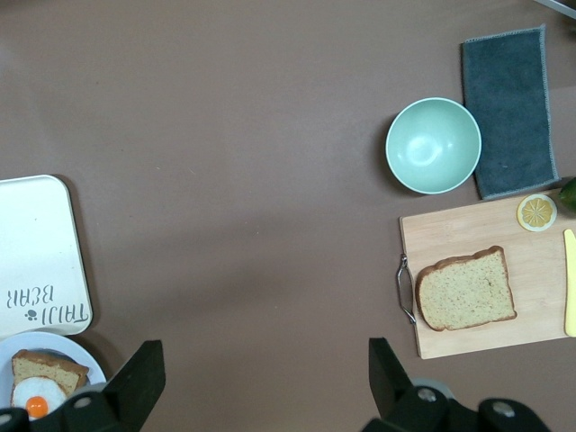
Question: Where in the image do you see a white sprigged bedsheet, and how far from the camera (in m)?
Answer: I can't tell, because I don't see any white sprigged bedsheet.

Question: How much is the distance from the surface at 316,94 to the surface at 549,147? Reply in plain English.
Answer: Straight line: 0.370 m.

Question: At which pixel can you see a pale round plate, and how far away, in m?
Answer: 92,367, 0.557 m

